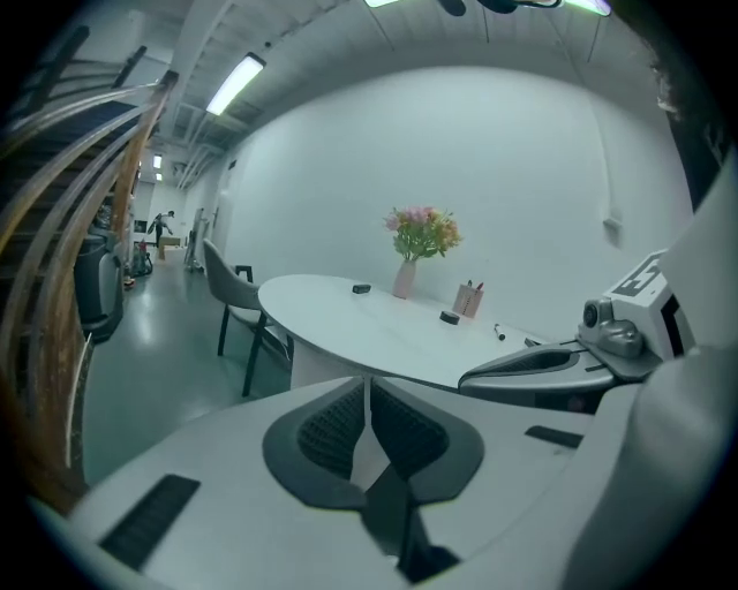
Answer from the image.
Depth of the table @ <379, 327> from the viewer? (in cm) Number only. 28.6
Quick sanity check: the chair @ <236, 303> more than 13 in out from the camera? yep
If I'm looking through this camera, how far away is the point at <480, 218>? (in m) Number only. 0.623
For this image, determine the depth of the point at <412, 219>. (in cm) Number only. 49.6
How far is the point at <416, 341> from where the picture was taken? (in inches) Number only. 10.6
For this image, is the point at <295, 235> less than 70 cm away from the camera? nope
